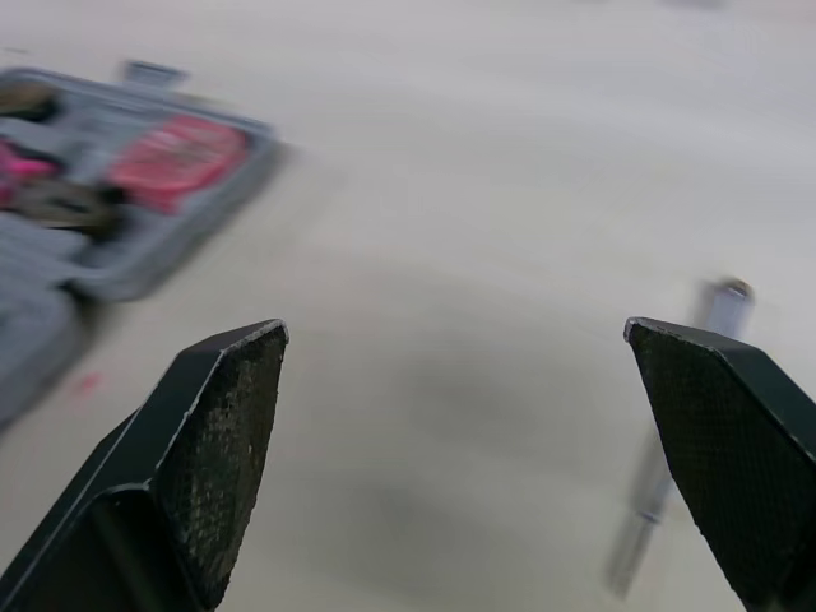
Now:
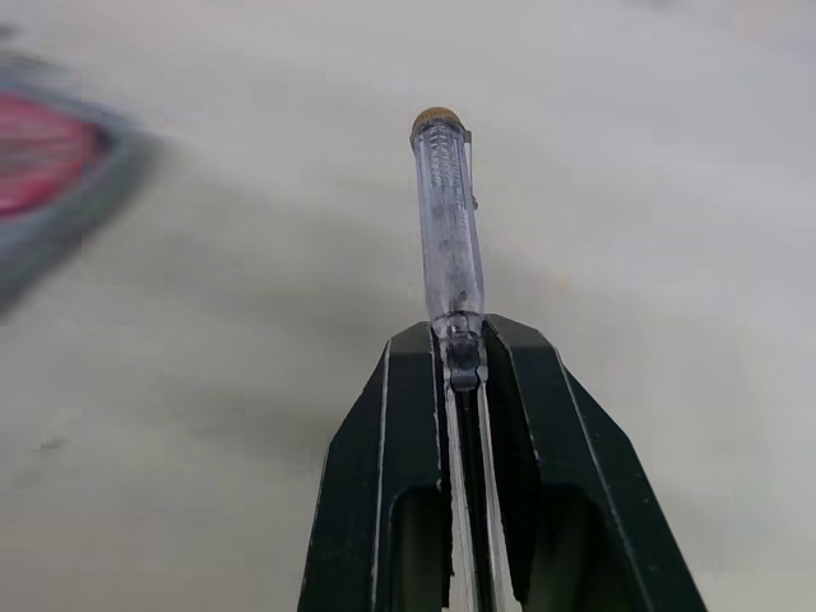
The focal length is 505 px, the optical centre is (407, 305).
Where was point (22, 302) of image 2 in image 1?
[200, 245]
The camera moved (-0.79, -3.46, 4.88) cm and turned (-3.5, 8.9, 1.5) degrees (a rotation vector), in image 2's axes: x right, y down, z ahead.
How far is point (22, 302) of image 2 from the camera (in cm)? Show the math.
Same point in image 1: (200, 245)
Lens distortion: small
Corrected for the turn = (200, 245) rotated by (3.5, -8.9, -1.5) degrees = (97, 214)
Parallax in y = 214 - 302 = -88 px
Pixels from centre = 214 - 305 = -91 px
Depth = (focal length · move down - pixels from centre · move ahead) / parallax = (505 · (-3.46) - (-91) · 4.88) / (-88) = (-1747.3 - (-444.08)) / (-88) = -1303.22 / (-88) = 14.8 cm
